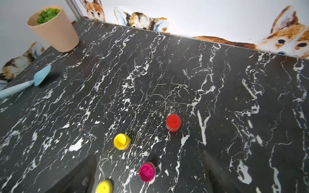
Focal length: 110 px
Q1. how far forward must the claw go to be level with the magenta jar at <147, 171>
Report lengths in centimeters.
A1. 7.1 cm

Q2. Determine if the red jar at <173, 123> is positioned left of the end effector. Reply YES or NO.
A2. NO

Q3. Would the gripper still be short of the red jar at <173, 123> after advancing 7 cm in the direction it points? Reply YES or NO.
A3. YES

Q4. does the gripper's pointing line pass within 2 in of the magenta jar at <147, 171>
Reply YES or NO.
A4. NO

